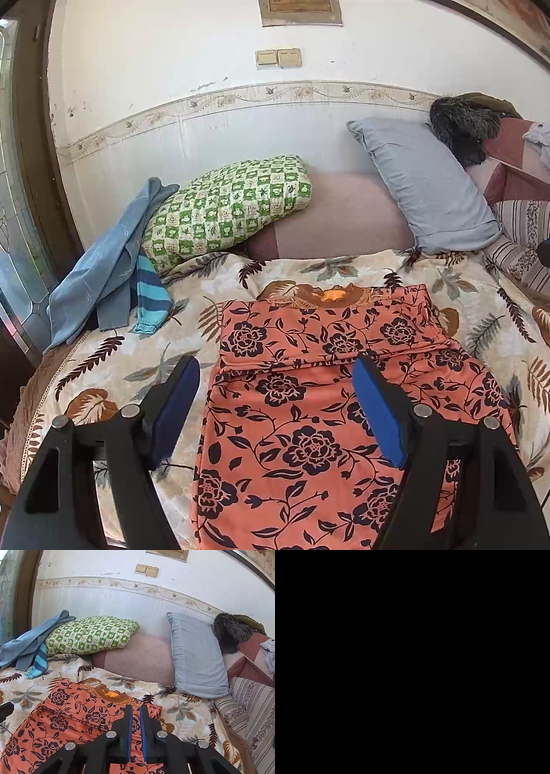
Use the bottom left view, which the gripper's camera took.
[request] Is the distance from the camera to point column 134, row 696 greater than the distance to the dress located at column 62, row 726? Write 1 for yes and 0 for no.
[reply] 1
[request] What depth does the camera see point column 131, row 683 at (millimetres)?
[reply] 699 millimetres
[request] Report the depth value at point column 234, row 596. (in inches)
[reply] 32.1 inches
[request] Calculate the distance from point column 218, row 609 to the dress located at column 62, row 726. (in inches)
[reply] 48.5 inches
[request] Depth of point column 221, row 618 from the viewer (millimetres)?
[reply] 775 millimetres
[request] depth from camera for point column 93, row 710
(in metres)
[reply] 0.446 metres
